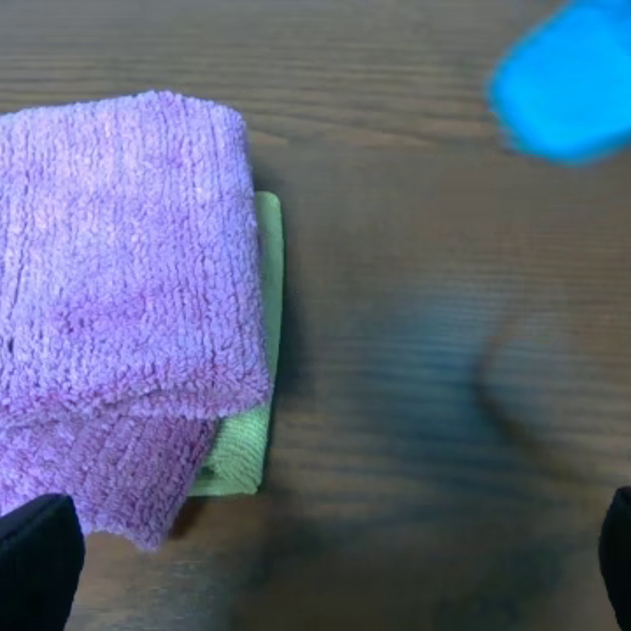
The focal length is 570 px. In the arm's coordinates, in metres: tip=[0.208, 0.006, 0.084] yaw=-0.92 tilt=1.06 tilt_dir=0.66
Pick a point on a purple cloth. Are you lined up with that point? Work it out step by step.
Purple cloth: pixel (16, 321)
Going straight down, the gripper lands at: (327, 602)
Error right in the picture ≈ -0.090 m
Error up in the picture ≈ 0.063 m
Picture right, in the arm's axes = (cos(yaw), sin(yaw)) = (cos(-0.92), sin(-0.92)) = (0.606, -0.796)
Picture up, in the arm's axes = (-sin(yaw), cos(yaw)) = (0.796, 0.606)
Move = error right · picture right + error up · picture up = -0.090 · (0.606, -0.796) + 0.063 · (0.796, 0.606) = (-0.004, 0.110) m
Goal = tip + move = (0.208, 0.006) + (-0.004, 0.110) = (0.204, 0.116) m
Length of the move = √((-0.004)² + 0.110²) = 0.110 m
Lined up (within 0.02 m)? 0.110 ≥ 0.02, so no
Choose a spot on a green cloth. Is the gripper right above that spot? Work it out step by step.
Green cloth: pixel (230, 475)
Going straight down, the gripper lands at: (327, 602)
Error right in the picture ≈ -0.033 m
Error up in the picture ≈ 0.036 m
Picture right, in the arm's axes = (cos(yaw), sin(yaw)) = (cos(-0.92), sin(-0.92)) = (0.606, -0.796)
Picture up, in the arm's axes = (-sin(yaw), cos(yaw)) = (0.796, 0.606)
Move = error right · picture right + error up · picture up = -0.033 · (0.606, -0.796) + 0.036 · (0.796, 0.606) = (0.009, 0.048) m
Goal = tip + move = (0.208, 0.006) + (0.009, 0.048) = (0.217, 0.054) m
Length of the move = √(0.009² + 0.048²) = 0.049 m
Lined up (within 0.02 m)? 0.049 ≥ 0.02, so no
